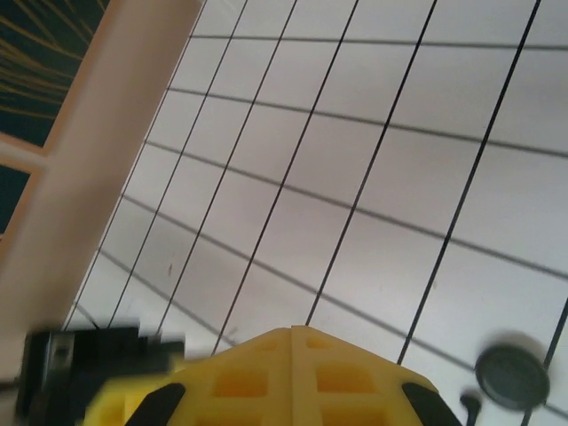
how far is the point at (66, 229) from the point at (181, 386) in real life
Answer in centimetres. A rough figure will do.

about 65 cm

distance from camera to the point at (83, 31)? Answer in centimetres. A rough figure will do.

about 54 cm

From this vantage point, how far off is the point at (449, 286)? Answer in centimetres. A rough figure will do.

about 32 cm

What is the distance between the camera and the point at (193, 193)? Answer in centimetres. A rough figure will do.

about 51 cm

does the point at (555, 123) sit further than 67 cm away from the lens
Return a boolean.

false

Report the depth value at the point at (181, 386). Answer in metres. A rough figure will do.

about 0.06 m

